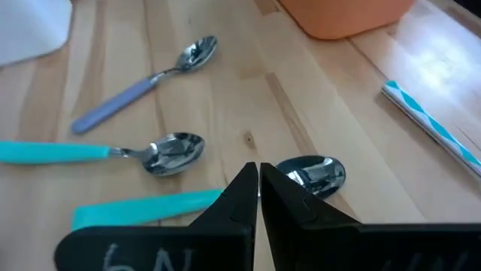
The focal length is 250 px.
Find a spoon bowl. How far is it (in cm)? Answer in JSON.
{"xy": [312, 172], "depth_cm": 17.5}
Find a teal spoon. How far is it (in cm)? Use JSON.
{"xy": [113, 150], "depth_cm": 21.0}
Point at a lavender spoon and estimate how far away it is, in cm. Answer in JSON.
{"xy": [128, 97], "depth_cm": 23.9}
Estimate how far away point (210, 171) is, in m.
0.195
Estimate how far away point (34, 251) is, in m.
0.175
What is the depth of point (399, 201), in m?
0.168
